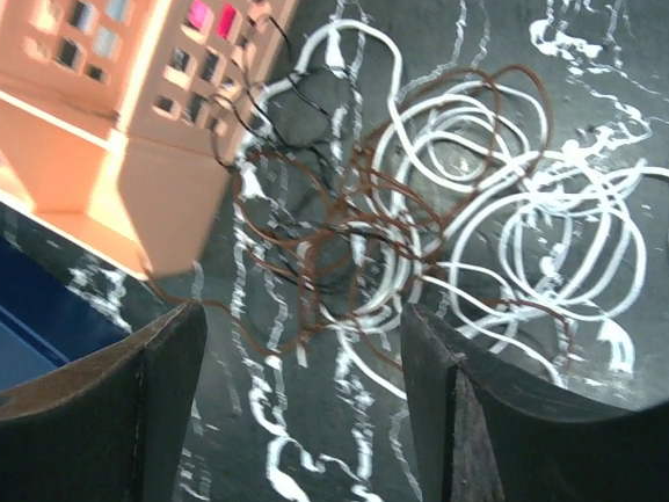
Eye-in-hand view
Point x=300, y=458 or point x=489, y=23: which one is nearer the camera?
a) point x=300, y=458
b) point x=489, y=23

b)

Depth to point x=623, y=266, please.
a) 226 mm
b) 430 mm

a)

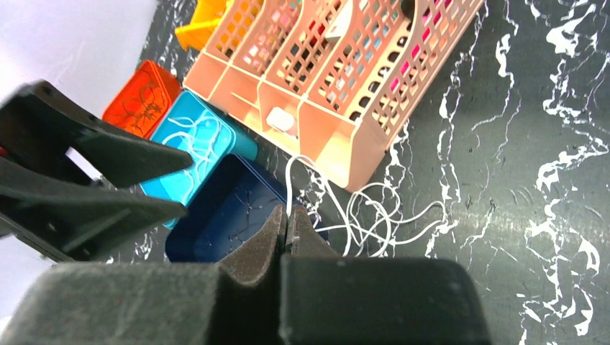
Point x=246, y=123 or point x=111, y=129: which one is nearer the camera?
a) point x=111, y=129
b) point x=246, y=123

a)

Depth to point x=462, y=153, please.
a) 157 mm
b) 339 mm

b)

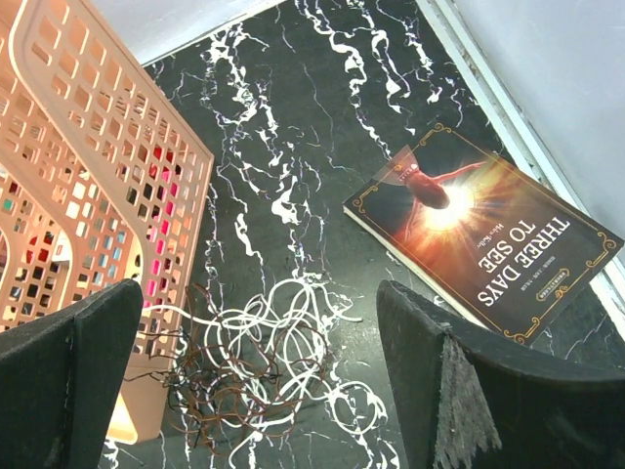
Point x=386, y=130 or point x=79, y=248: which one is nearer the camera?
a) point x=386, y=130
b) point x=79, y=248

b)

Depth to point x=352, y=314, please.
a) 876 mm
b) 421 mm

b)

